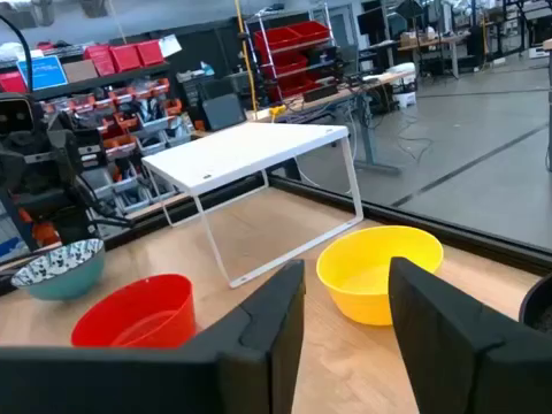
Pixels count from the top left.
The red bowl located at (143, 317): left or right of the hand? left
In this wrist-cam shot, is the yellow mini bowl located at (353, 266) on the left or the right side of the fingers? right
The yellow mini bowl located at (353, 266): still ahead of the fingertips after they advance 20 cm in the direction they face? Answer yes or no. Yes
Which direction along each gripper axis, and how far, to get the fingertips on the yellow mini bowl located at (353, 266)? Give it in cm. right: 3.9, down: 14.2, forward: 26.1
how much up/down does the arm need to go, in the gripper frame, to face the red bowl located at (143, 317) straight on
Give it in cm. down: 20.9
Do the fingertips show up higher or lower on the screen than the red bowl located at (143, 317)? Higher
